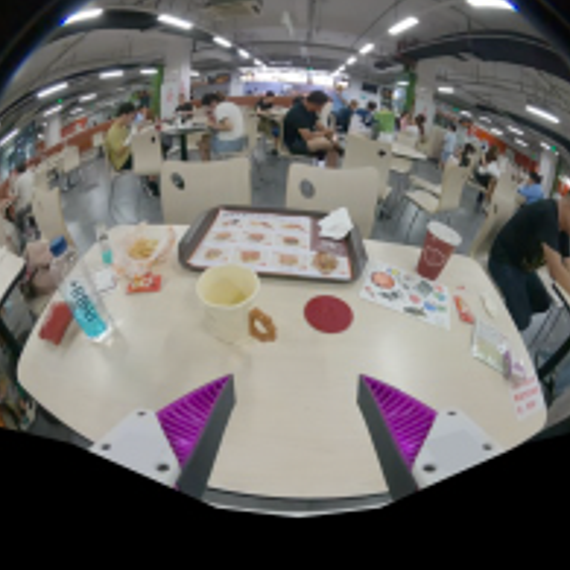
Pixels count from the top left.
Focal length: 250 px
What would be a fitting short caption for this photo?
Gripper over a messy food court table
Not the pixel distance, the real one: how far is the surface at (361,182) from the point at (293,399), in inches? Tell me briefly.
About 29.7 inches apart.
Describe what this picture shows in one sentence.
A gripper with purple-lined fingers reaches over a pale table holding a brown tray, cups, a bottle and food scraps, while people sit at other tables in a large dining hall.
